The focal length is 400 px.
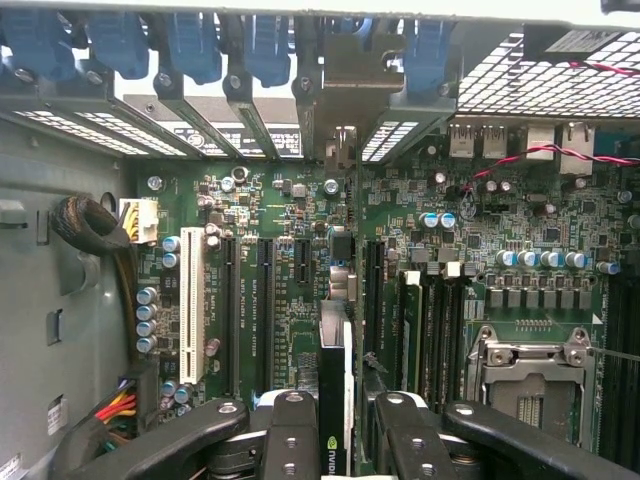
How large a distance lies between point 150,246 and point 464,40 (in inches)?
7.42

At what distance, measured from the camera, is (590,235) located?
22.7cm

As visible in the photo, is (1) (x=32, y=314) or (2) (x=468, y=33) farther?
(1) (x=32, y=314)

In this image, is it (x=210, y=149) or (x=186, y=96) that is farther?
(x=210, y=149)

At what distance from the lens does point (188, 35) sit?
3.84 inches

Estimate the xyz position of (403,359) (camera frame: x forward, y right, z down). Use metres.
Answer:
(0.224, 0.048, 0.066)

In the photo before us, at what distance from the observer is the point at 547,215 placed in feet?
0.74

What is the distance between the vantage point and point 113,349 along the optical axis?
0.21 metres

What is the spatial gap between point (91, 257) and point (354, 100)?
14.8 cm

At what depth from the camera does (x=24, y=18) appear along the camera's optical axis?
0.320ft

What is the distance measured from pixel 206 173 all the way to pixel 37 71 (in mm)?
116

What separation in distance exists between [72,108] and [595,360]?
287mm

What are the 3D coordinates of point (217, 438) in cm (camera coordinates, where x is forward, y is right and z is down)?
(8.6, -2.2, 4.3)

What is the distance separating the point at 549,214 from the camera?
220 mm

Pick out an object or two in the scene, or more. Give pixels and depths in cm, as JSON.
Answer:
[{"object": "blue clips", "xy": [190, 41], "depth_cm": 9.9}]

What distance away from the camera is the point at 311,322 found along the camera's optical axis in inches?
8.98

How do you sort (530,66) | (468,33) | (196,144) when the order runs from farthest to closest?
(196,144) > (530,66) > (468,33)

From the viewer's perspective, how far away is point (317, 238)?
0.23 m
